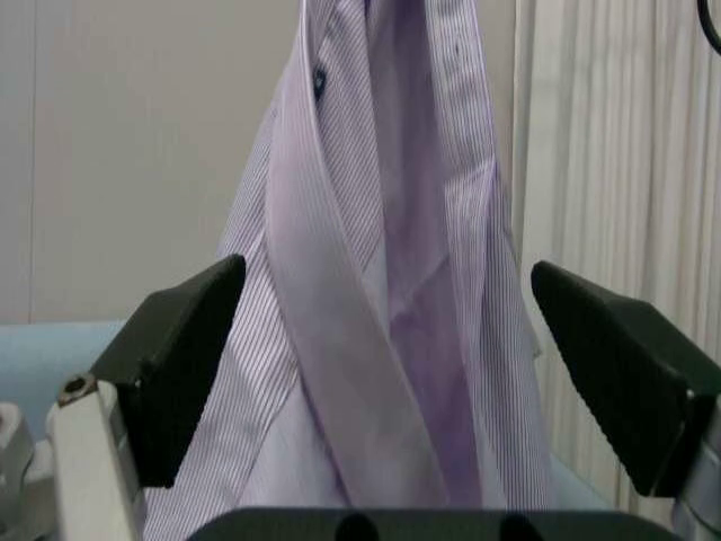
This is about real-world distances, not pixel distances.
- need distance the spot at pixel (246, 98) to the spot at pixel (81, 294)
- Roughly 34.1cm
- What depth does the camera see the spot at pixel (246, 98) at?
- Roughly 62.8cm
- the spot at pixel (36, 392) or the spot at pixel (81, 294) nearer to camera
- The spot at pixel (36, 392)
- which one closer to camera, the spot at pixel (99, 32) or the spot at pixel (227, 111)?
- The spot at pixel (99, 32)
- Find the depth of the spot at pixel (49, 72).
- Roughly 47.9cm
